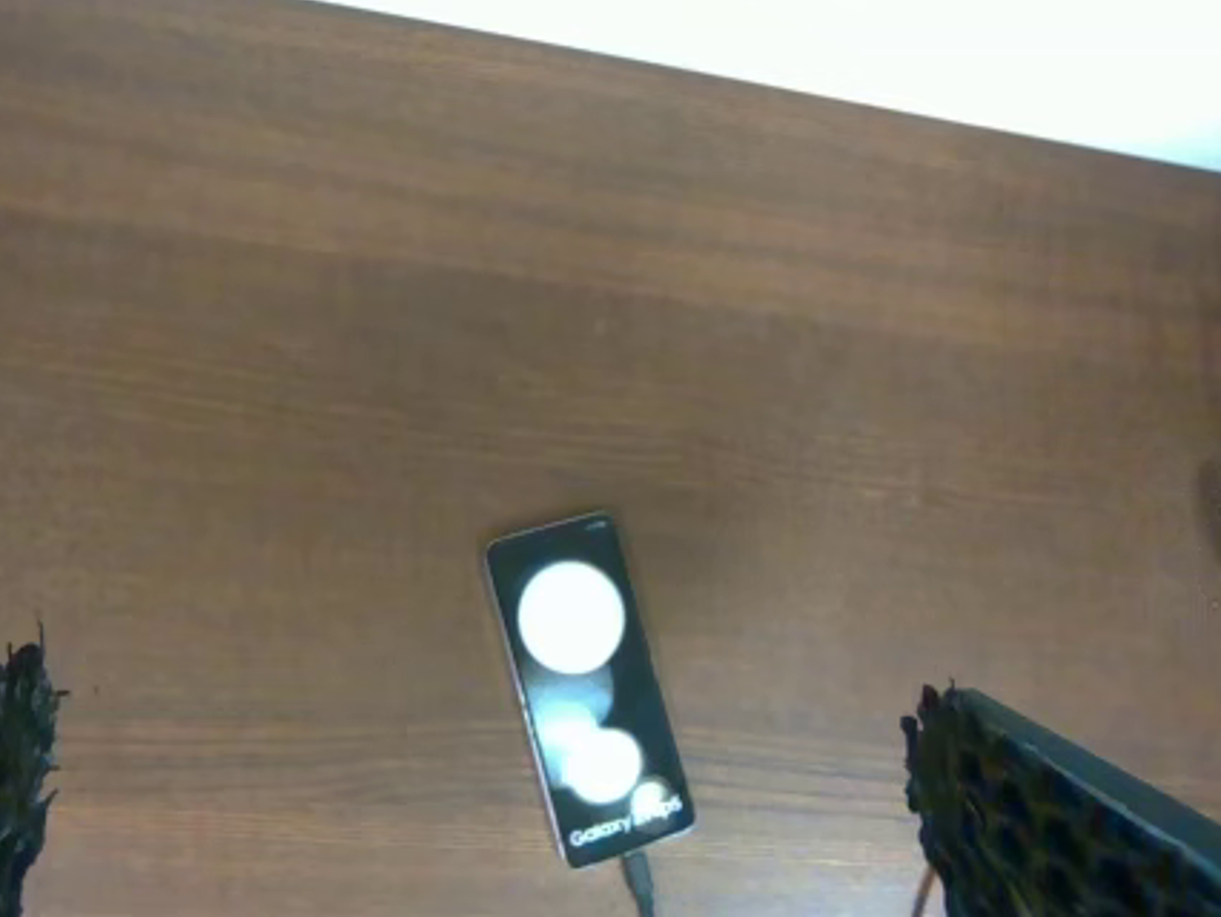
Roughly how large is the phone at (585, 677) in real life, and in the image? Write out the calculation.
Physical size ≈ 16.5 cm
Opposite edges: (545, 525), (632, 849)
Size in the image = √((632 - 545)² + (849 - 525)²) = 335 px
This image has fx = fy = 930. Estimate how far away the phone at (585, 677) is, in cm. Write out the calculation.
Distance = focal length × physical size / size in the image = 930 × 16.5 / 335 = 45.8 cm
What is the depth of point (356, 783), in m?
0.444
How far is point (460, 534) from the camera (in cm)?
47.9
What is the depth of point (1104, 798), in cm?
6.9
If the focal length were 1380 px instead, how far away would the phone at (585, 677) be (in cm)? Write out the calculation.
Distance = focal length × physical size / size in the image = 1380 × 16.5 / 335 = 68.0 cm
